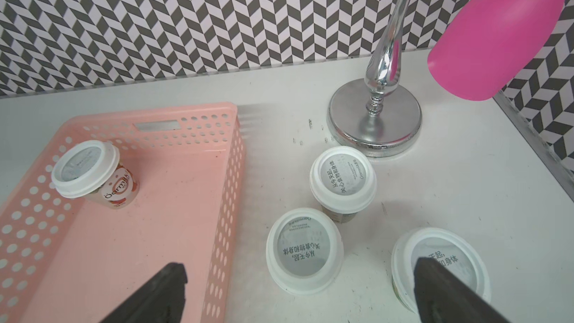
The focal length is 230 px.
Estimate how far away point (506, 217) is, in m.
0.288
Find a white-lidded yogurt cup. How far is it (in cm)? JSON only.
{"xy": [303, 249], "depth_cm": 22.5}
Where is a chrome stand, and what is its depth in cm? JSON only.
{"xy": [374, 119], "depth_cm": 36.9}
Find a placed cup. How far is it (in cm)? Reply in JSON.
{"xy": [343, 182], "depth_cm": 25.7}
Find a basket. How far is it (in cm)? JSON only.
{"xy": [61, 256], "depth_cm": 30.0}
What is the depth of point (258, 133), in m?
0.398
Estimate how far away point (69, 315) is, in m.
0.261
